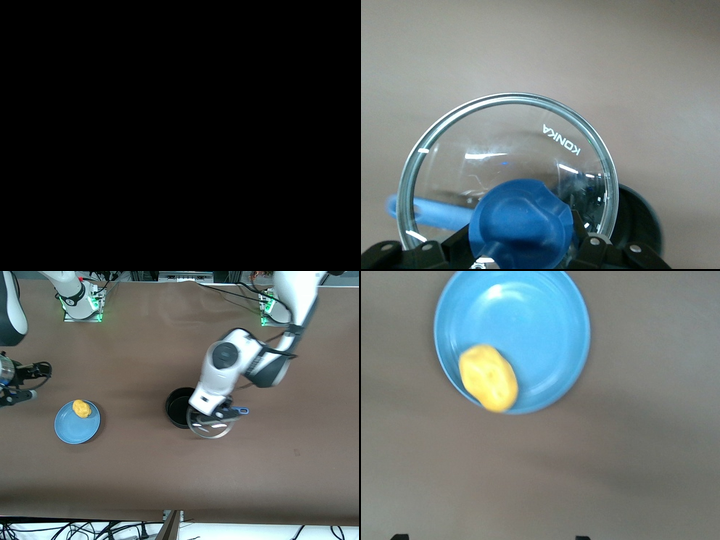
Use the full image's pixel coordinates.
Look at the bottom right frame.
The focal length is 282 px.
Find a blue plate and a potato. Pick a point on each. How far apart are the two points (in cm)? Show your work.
Blue plate: at (543, 327), depth ≈ 36.6 cm
Potato: at (489, 377), depth ≈ 35.2 cm
Difference across the image ≈ 9.8 cm
Depth difference = 36.6 − 35.2 = 1.4 cm
Distance = √(difference across the image² + depth difference²) = √(9.8² + 1.4²) = 9.9 cm
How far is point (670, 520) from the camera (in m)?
0.488
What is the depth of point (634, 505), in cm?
47.8
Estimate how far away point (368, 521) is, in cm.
53.4
